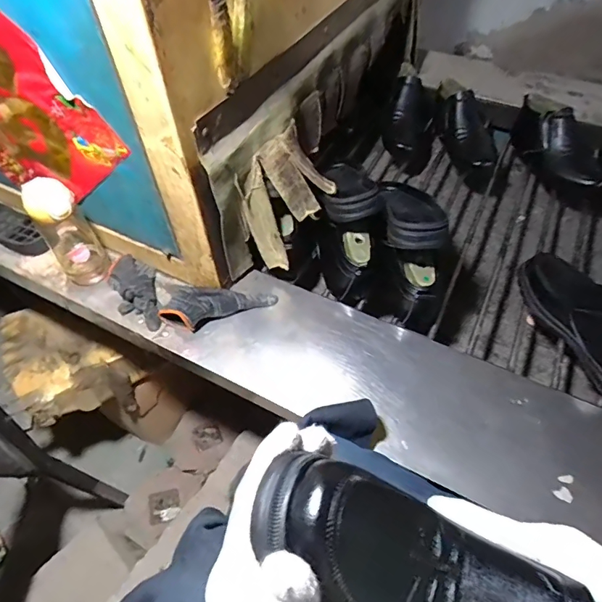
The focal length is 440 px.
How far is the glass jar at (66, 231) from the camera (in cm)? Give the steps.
Edges: (34, 178), (99, 281)
Actual size ≈ 20.2 cm
Size in pixels = √((99 − 34)² + (281 − 178)²) = 122 px
Distance = focal length × actual size ÷ size in pixels = 440 × 20.2 ÷ 122 = 72.9 cm
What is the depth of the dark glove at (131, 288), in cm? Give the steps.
Edges: (141, 262), (149, 330)
Actual size ≈ 11.7 cm
Size in pixels = √((149 − 141)² + (330 − 262)²) = 68 px
Distance = focal length × actual size ÷ size in pixels = 440 × 11.7 ÷ 68 = 75.7 cm
